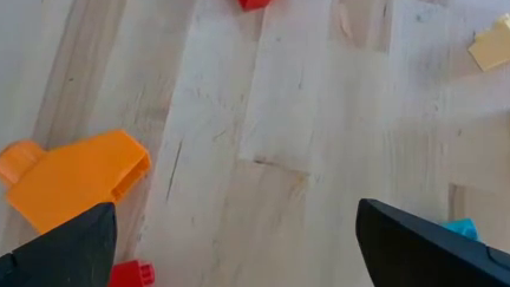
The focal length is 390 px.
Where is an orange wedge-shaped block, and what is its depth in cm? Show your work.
Location: (60, 181)
Edges: (7, 197), (137, 142)
Apparent size = sqrt((137 - 7)^2 + (197 - 142)^2) = 141 px
True size ≈ 6.8 cm
Distance from the camera = focal length * true size / apparent size = 390 * 6.8 / 141 = 18.8 cm
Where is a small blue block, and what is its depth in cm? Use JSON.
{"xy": [466, 224], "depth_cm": 20.8}
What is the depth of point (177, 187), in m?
0.223
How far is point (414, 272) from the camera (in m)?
0.082
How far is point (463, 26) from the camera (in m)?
0.268
